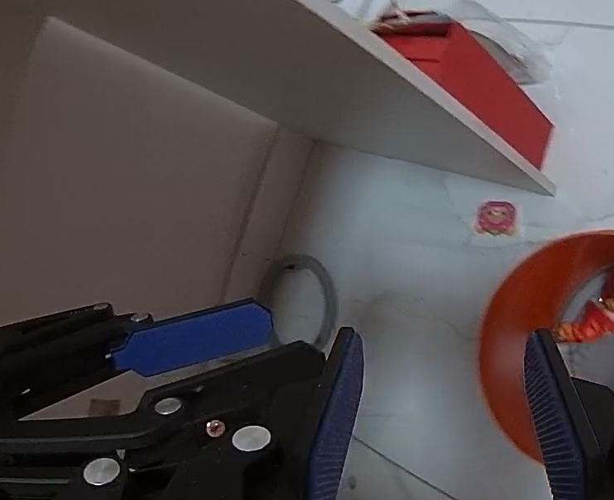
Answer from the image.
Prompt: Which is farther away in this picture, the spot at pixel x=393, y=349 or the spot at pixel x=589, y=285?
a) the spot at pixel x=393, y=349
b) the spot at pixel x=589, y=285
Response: a

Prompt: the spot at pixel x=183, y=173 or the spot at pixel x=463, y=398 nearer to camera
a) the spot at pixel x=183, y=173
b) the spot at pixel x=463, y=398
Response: b

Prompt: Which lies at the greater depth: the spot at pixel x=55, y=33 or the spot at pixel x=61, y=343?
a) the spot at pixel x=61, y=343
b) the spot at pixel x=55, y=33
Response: b

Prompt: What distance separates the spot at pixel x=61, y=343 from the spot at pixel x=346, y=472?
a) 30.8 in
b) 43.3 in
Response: a

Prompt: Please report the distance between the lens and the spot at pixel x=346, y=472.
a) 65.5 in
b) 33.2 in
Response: b

